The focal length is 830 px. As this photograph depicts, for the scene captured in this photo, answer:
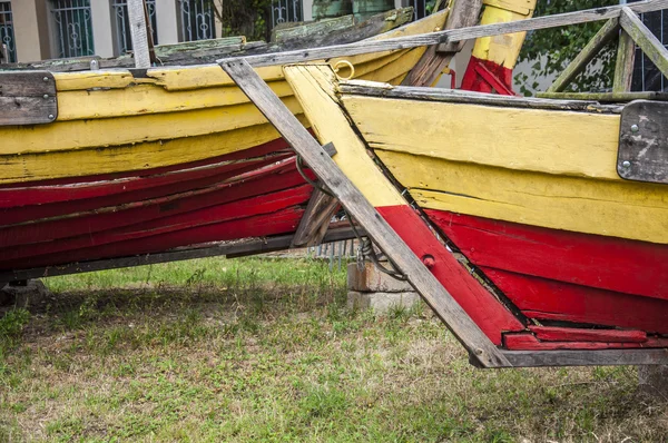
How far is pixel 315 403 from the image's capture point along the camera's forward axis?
349cm

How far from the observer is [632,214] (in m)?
2.59

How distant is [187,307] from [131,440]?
2183mm

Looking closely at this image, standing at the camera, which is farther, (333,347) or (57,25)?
(57,25)

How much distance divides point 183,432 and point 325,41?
328cm

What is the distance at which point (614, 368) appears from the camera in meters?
3.82

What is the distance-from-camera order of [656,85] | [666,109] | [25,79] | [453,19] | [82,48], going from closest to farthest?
[666,109], [25,79], [453,19], [656,85], [82,48]

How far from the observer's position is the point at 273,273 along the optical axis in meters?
6.85

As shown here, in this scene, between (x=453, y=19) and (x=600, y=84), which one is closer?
(x=453, y=19)

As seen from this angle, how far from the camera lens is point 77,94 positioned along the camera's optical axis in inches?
170

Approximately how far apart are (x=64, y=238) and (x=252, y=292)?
1.44 meters

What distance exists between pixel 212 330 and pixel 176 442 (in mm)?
1554

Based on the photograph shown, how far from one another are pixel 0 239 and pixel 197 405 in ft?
6.27

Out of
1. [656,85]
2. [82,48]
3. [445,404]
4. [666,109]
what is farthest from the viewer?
[82,48]

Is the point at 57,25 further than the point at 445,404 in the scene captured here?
Yes

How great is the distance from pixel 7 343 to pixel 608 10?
3.55 meters

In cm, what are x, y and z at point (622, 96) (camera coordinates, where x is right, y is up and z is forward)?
(124, 54, 357)

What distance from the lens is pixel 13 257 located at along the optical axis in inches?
196

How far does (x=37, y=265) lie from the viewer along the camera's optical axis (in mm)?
5129

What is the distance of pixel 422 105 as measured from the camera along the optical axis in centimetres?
271

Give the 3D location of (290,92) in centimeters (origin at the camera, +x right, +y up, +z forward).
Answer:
(-25, 73, 473)

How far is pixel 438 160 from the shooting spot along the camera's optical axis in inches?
108

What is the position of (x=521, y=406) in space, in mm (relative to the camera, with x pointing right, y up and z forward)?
(761, -752, 3379)
